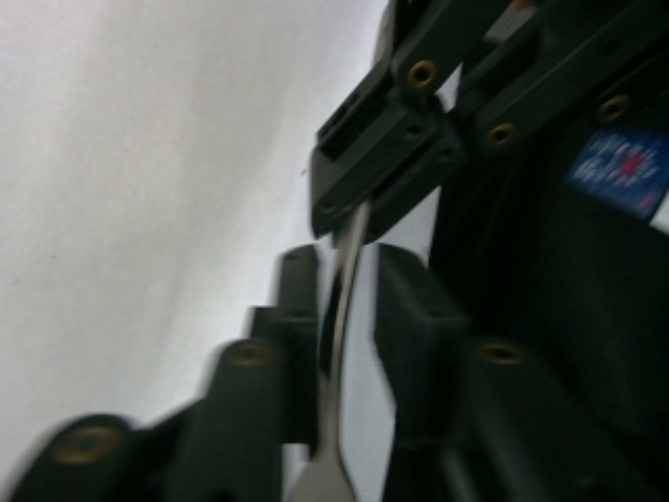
The distance from the camera to point <400, 134> is 9.9 centimeters.
Relative to the camera, point <97, 312> sits at a depth of 14.9 centimeters.
From the viewpoint of this photo, the metal utensil at pixel <341, 304> is 9.7 centimeters away.
Relative to the camera, point <634, 229> sits at a depth of 22.5 centimeters.
